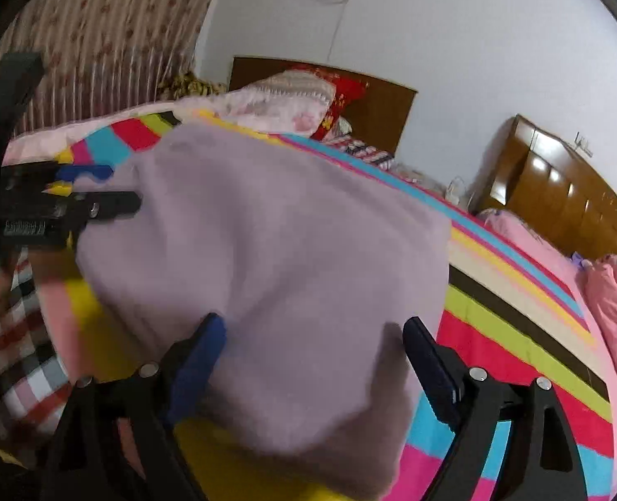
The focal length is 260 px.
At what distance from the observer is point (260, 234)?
0.140 m

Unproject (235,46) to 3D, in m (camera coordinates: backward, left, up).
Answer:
(-1.563, 0.622, 1.710)

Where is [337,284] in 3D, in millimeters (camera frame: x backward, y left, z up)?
(-124, -14, -17)

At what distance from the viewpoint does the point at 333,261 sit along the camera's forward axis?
0.438ft

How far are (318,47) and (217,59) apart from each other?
988 mm

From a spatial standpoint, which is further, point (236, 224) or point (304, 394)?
point (236, 224)

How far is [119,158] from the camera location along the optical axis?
265mm

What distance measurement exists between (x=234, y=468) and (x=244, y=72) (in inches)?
87.71

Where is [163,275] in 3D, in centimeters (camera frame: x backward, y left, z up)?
(-11.7, 7.5, -1.3)

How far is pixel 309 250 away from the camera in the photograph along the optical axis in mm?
137

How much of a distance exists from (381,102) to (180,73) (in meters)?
1.683

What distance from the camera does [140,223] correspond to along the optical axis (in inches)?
5.31

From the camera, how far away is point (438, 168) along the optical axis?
1371mm

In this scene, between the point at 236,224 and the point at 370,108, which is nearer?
the point at 236,224

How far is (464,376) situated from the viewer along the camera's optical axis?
0.203ft

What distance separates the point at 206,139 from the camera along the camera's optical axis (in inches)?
8.45

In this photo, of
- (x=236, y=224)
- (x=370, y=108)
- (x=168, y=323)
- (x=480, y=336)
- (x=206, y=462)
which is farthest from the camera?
(x=370, y=108)

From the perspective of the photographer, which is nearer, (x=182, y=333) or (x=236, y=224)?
(x=182, y=333)

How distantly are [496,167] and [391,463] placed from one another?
5.276ft

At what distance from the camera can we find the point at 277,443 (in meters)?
0.076

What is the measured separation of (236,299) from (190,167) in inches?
4.96

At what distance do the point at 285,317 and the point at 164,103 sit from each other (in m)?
1.340

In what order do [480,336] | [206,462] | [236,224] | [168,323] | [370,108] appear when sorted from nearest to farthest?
[206,462]
[168,323]
[236,224]
[480,336]
[370,108]
